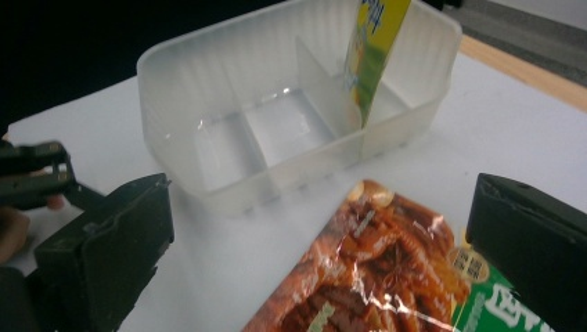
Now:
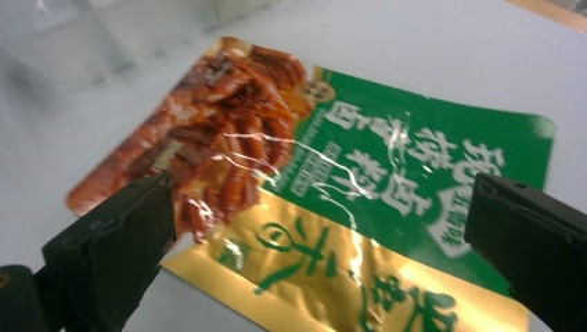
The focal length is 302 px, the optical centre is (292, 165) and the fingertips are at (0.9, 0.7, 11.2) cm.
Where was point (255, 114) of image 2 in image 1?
[407, 287]
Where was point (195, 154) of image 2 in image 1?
[349, 325]
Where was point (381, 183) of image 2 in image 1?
out of view
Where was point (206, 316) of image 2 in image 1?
out of view
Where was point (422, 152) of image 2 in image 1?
out of view
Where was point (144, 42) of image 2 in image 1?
[293, 180]
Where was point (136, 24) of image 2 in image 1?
[293, 171]
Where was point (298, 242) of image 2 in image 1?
out of view
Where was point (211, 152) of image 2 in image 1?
[365, 327]
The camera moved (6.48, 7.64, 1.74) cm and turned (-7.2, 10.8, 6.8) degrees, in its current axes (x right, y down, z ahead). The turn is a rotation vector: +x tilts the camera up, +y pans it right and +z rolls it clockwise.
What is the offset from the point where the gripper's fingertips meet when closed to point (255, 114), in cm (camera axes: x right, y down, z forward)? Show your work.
In image 1: (407, 287)
Lens distortion: small
With the camera's turn undone = (407, 287) rotated by (7.2, -10.8, -6.8) degrees = (353, 230)
Disparity in y = 230 - 114 = 116 px
Pixels from centre = 230 - 165 = 65 px
Depth = (focal length * move down - pixels from centre * move ahead) / disparity = (302 * 7.64 - 65 * 1.74) / 116 = (2307.28 - 113.1) / 116 = 2194.18 / 116 = 18.9 cm
Right of the camera = (x - centre x) * depth / focal length = (255 - 292) * 18.9 / 302 = -2.3 cm
Down from the camera = (y - centre y) * depth / focal length = (114 - 165) * 18.9 / 302 = -3.2 cm
From the fingertips = (right, down, depth) - fingertips = (-2.3, -3.2, 18.9) - (0.9, 0.7, 11.2) = (-3.2, -3.9, 7.7) cm
Between the fingers? no
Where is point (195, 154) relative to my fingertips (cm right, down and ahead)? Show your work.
In image 1: (349, 325)
Lens distortion: small
With the camera's turn undone = (349, 325) rotated by (7.2, -10.8, -6.8) degrees = (305, 272)
Disparity in y = 272 - 154 = 118 px
Pixels from centre = 272 - 165 = 107 px
Depth = (focal length * move down - pixels from centre * move ahead) / disparity = (302 * 7.64 - 107 * 1.74) / 118 = (2307.28 - 186.18) / 118 = 2121.1 / 118 = 18.0 cm
Right of the camera = (x - centre x) * depth / focal length = (195 - 292) * 18.0 / 302 = -5.8 cm
Down from the camera = (y - centre y) * depth / focal length = (154 - 165) * 18.0 / 302 = -0.7 cm
From the fingertips = (right, down, depth) - fingertips = (-5.8, -0.7, 18.0) - (0.9, 0.7, 11.2) = (-6.7, -1.4, 6.8) cm
Between the fingers? no
